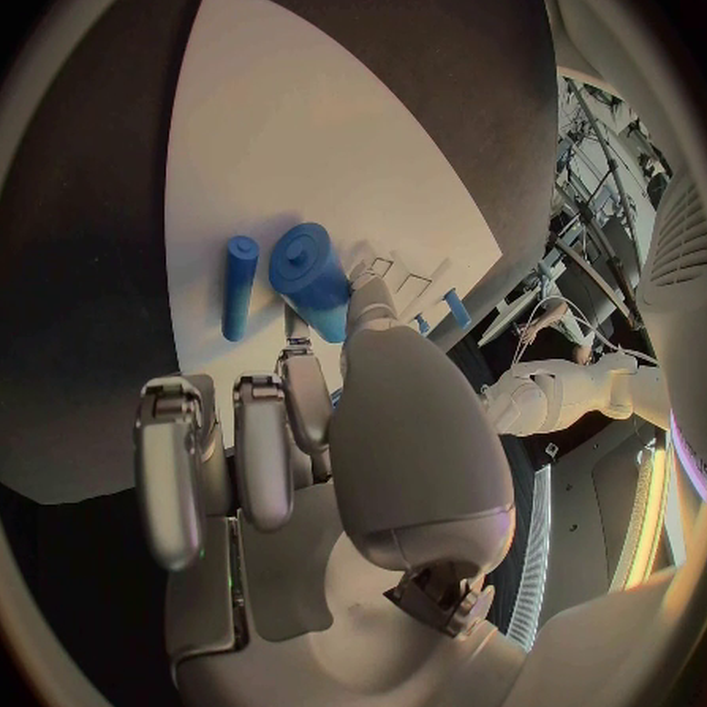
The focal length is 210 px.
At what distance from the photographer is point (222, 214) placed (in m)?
0.072

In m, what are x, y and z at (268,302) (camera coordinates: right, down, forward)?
(-0.054, -0.026, 0.127)

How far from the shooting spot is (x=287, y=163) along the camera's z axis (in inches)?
2.85

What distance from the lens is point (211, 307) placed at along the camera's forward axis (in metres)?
0.103

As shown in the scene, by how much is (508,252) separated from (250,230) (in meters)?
0.395

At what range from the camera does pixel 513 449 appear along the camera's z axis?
6.317 feet

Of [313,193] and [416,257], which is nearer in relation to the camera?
[313,193]

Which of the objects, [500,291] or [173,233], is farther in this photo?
[500,291]

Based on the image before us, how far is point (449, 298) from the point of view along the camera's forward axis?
0.833 feet

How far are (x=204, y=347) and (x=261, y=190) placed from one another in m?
0.092

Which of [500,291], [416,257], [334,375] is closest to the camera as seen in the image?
[416,257]

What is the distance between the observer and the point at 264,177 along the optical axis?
0.072 meters

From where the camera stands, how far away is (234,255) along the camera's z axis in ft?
0.255

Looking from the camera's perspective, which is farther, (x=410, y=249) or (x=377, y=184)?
(x=410, y=249)

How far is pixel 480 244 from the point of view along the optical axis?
216mm

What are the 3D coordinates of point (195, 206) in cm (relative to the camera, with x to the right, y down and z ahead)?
(-6.3, -4.8, 6.3)

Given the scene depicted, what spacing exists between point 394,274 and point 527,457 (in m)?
3.098

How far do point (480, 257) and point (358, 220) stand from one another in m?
0.211

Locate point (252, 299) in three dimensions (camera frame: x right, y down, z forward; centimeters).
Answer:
(-6.1, -2.6, 11.8)

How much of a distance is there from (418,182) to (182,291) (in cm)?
14.4

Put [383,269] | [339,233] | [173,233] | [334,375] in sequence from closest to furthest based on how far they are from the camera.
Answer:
[173,233]
[339,233]
[383,269]
[334,375]

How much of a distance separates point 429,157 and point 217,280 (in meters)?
0.132

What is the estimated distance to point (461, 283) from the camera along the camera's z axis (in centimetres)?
27.4
